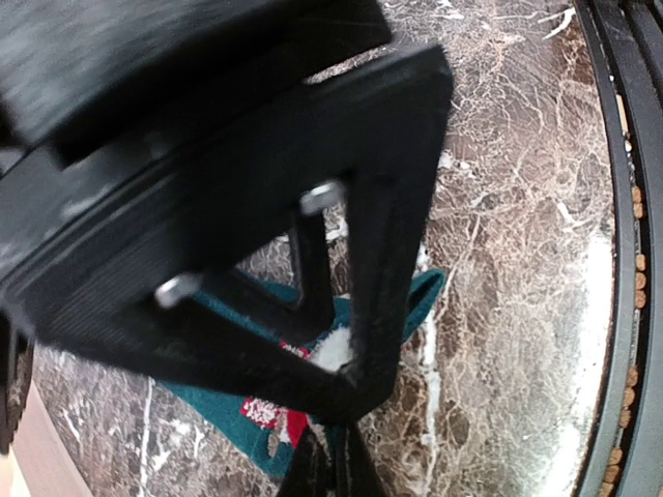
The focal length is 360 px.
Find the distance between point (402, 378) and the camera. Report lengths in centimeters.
14.2
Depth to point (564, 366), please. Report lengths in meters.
0.115
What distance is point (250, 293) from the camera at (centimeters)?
10.2
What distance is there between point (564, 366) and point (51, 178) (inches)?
6.3
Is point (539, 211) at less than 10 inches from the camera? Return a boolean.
true
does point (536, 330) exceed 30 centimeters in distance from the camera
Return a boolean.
false
